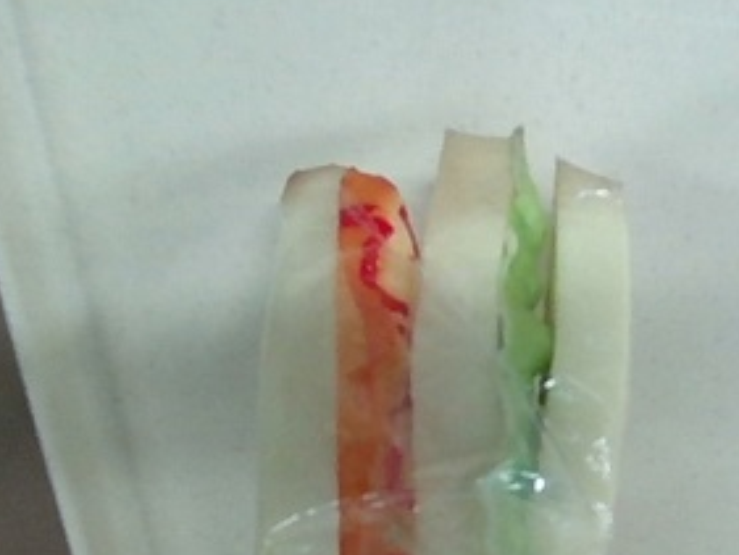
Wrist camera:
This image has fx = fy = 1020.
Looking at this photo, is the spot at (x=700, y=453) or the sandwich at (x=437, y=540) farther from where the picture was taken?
The spot at (x=700, y=453)
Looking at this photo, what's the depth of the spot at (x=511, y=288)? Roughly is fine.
134 millimetres
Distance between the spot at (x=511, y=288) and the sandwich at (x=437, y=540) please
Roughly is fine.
35 millimetres
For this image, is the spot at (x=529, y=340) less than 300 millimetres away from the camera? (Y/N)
Y
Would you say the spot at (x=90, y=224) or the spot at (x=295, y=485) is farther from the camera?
The spot at (x=90, y=224)
